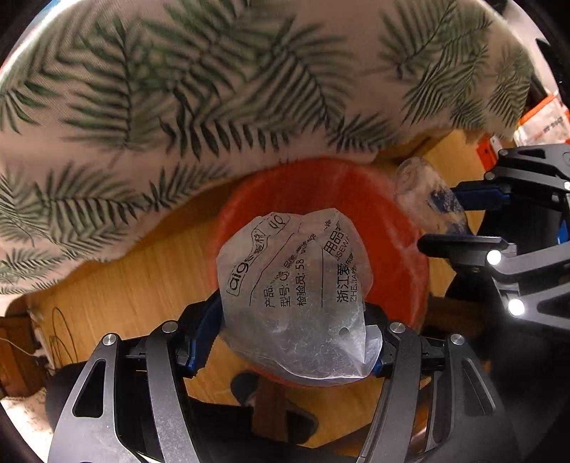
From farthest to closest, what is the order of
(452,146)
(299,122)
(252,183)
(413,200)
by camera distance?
(452,146)
(252,183)
(299,122)
(413,200)

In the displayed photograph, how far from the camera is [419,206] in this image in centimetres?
9.2

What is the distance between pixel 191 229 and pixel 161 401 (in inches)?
21.57

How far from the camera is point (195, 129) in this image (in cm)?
14.2

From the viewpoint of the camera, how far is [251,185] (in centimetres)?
27.1

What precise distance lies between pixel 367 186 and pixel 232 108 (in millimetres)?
215

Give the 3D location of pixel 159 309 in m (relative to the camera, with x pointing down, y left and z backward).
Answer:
(0.214, 0.342, -0.512)

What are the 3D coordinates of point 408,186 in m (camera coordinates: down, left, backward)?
(-0.023, -0.062, -0.094)

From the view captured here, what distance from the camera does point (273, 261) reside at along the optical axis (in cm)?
8.4

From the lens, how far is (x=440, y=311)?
309mm

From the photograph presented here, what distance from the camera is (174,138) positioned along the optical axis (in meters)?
0.139

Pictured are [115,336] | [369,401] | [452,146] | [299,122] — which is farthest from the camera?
[452,146]

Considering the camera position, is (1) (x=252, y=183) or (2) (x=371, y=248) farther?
(2) (x=371, y=248)

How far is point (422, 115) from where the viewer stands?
18.0cm

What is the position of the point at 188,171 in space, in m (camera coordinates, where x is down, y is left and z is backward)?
(-0.061, 0.095, -0.201)

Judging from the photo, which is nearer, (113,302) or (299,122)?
(299,122)

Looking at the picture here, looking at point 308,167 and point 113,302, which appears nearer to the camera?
point 308,167

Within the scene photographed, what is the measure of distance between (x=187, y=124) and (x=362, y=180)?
0.233 meters

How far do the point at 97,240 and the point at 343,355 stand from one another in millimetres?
252

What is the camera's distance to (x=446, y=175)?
59.8cm

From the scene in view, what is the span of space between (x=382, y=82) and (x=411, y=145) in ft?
1.382

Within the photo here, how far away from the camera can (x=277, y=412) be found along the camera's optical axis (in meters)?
0.273

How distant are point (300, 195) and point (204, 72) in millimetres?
259
